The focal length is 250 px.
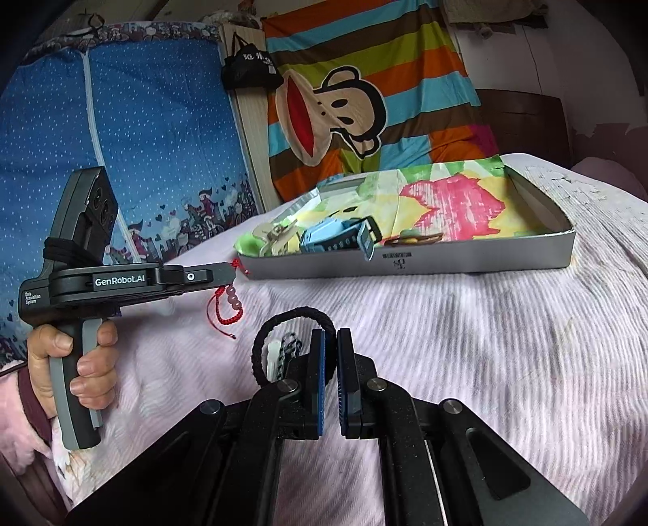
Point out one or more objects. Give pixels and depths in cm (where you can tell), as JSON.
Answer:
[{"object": "black braided bracelet", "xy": [280, 320]}, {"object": "tray", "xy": [466, 263], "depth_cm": 17.6}]

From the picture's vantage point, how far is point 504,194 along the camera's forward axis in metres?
0.267

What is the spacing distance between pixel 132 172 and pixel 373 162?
114.9cm

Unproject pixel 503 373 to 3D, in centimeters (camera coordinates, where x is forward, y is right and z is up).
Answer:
(10.1, 9.6, -5.5)

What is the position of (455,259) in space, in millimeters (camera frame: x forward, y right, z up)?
(178, 102, 10)

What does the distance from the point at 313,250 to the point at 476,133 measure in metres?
1.365

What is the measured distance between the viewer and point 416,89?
1.076 meters

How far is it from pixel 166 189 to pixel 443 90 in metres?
1.492

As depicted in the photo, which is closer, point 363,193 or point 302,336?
point 302,336

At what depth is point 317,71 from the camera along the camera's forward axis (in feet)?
4.046

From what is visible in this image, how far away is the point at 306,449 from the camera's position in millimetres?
111

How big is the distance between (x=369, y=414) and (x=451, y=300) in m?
0.125

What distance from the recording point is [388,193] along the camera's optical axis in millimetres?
380

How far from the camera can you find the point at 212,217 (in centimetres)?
101.6

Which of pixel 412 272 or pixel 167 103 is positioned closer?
pixel 412 272

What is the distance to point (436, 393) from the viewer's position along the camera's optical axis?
0.111 m

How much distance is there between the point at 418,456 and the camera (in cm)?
4.5

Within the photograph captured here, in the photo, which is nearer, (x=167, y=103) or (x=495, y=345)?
(x=495, y=345)
